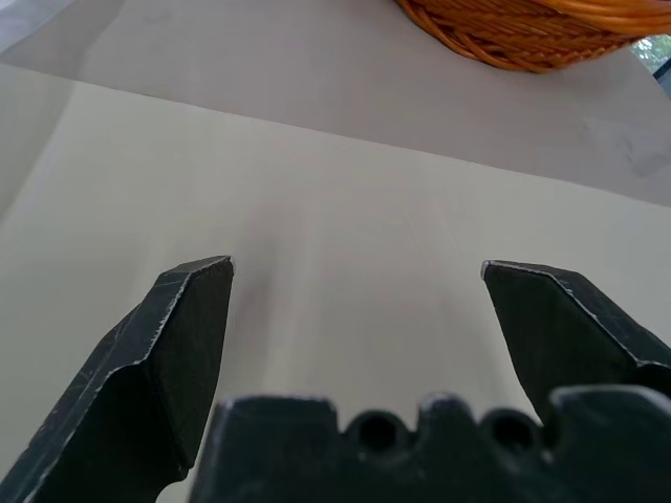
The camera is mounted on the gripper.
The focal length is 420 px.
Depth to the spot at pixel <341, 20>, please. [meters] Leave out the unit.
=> 0.240
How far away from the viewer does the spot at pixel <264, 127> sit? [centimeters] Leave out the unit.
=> 17.2
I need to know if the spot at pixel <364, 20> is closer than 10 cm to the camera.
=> no
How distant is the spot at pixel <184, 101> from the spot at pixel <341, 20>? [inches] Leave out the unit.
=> 4.9
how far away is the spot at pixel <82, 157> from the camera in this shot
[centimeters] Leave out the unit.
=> 13.8
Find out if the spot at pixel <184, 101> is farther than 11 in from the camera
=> no
